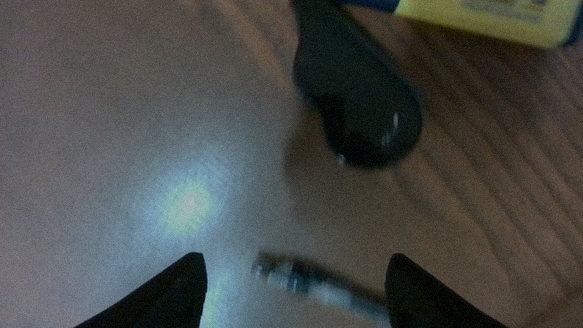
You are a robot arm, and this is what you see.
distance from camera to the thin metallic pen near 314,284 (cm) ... 16.6
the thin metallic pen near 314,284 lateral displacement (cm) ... right 1.2
